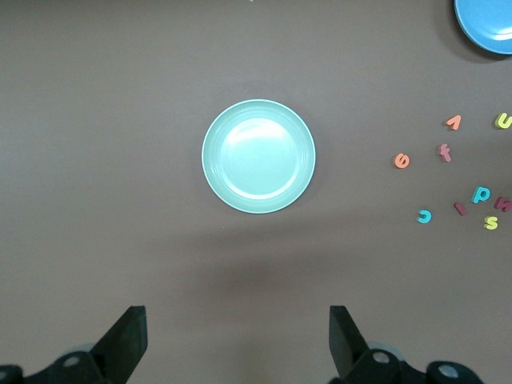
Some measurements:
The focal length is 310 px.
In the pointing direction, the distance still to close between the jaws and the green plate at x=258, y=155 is 0.402 meters.
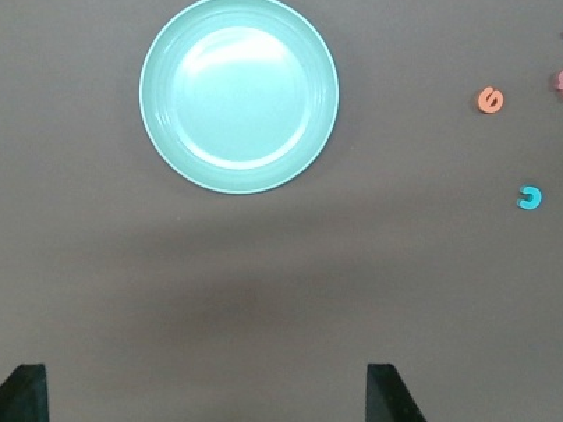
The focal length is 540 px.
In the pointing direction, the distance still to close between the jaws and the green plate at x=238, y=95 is 0.399 meters.
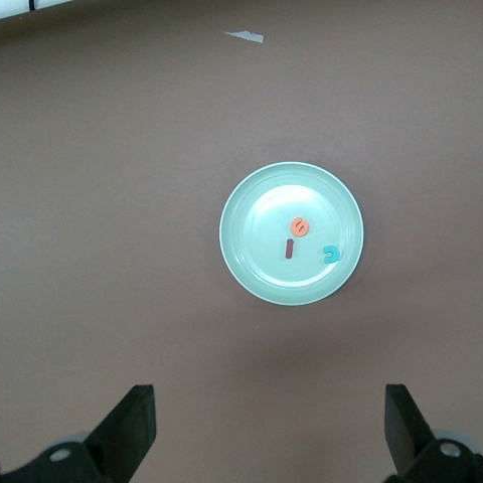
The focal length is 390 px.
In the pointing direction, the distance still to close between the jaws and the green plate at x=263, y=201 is 0.394 meters.
